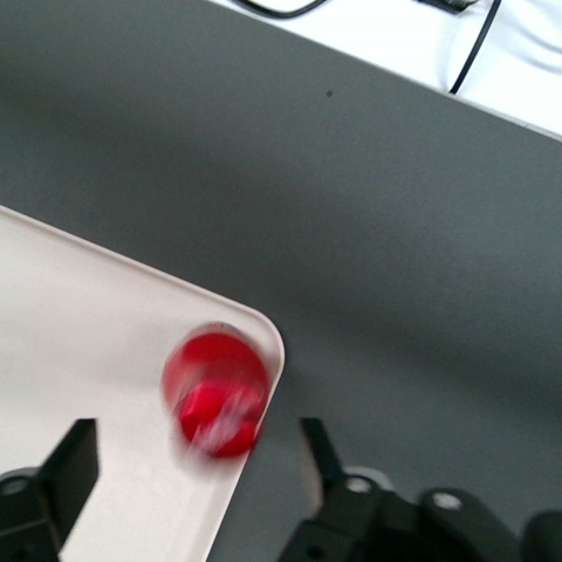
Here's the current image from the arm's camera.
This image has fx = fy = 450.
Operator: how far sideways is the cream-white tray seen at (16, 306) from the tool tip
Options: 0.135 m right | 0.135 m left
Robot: 0.135 m left
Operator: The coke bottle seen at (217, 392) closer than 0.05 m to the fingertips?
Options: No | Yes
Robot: Yes
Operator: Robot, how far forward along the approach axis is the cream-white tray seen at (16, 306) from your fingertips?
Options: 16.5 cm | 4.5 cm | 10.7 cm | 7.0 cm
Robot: 16.5 cm
